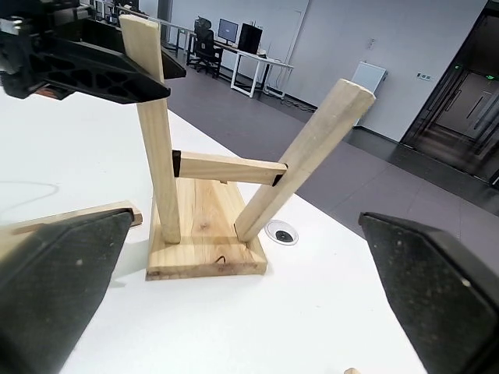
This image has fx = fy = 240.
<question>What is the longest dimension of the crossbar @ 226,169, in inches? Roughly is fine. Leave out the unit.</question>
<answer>4</answer>
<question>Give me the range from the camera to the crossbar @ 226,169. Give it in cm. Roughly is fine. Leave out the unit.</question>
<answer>23</answer>
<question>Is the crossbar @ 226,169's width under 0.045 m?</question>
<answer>yep</answer>
